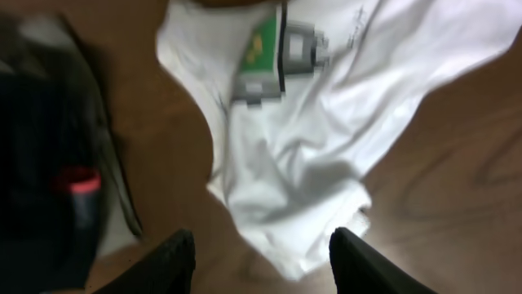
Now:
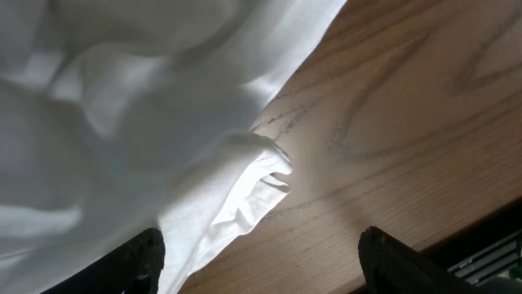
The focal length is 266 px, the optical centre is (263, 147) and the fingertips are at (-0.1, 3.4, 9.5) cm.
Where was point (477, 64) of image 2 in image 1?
[489, 168]
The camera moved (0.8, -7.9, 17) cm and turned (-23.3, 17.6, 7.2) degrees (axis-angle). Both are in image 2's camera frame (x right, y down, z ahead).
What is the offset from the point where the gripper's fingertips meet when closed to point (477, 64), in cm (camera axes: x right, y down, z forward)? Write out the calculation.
In image 1: (489, 168)
Lens distortion: small
Without the rotation = (489, 168) rotated by (23.3, -17.6, -7.2) degrees = (378, 41)
Disparity in x = 378 - 477 = -99 px
Pixels from centre = 378 - 263 = 115 px
Depth = (focal length · move right - pixels from centre · move ahead) / disparity = (266 · 0.8 - 115 · 17) / (-99) = (212.8 - 1955) / (-99) = -1742.2 / (-99) = 17.6 cm
Right of the camera ≈ 14.4 cm
Down from the camera ≈ -5.6 cm
From the fingertips = (right, down, depth) - fingertips = (14.4, -5.6, 17.6) - (-0.1, 3.4, 9.5) = (14.5, -9.0, 8.1) cm
Between the fingers? no
